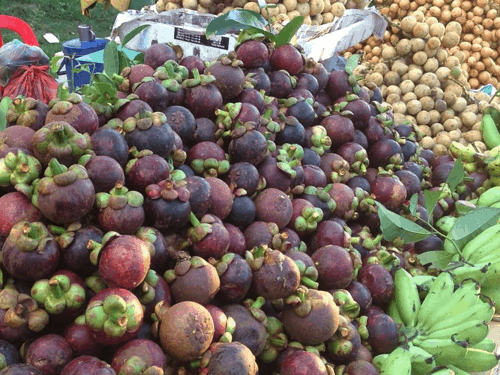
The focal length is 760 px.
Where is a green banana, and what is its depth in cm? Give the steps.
Pixel: (406, 297)
Edge pixels: (401, 268), (411, 326)
Size in the image = sqrt((411 - 401)**2 + (326 - 268)**2) = 59 px
Actual size ~ 9.9 cm
Depth = focal length * actual size / size in the image = 760 * 9.9 / 59 = 127.5 cm
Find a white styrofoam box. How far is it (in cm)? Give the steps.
Pixel: (173, 32)
Edge pixels: (114, 23), (235, 42)
Size in the image = sqrt((235 - 114)**2 + (42 - 23)**2) = 122 px
Actual size ~ 34.9 cm
Depth = focal length * actual size / size in the image = 760 * 34.9 / 122 = 217.4 cm
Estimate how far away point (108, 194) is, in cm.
105.5
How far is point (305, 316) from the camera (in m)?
1.080
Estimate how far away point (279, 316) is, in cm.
112.2
